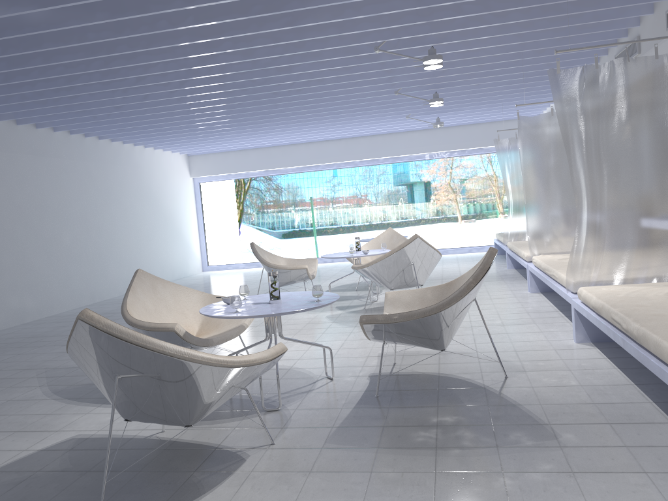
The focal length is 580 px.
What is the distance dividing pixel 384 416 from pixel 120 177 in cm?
785

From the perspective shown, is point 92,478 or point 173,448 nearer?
point 92,478

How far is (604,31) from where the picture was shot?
557 centimetres

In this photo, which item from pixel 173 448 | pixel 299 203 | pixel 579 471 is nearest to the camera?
pixel 579 471

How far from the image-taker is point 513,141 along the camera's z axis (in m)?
8.17

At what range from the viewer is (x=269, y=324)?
3.38 m

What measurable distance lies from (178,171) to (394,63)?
22.1ft

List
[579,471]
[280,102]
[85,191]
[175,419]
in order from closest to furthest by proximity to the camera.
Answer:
[579,471] → [175,419] → [280,102] → [85,191]

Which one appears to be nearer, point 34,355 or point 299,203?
point 34,355

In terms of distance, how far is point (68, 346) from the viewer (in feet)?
7.57

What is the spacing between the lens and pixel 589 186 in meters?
3.86

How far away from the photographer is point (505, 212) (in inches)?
499

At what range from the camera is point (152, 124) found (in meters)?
8.39

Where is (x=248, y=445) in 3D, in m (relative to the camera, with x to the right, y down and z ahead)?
(-0.40, 0.90, 2.67)

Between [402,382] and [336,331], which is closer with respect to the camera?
[402,382]

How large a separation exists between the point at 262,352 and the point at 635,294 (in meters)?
2.24

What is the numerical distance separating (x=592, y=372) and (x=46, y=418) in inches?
123

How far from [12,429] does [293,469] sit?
1.79 metres

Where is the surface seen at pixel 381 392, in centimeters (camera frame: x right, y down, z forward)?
(27, 80, 326)

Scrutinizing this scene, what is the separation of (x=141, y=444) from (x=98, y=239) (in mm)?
6608

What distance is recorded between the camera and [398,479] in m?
2.20

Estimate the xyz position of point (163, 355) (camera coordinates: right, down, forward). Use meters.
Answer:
(-0.63, 0.39, 2.15)

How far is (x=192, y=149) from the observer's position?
1127 centimetres
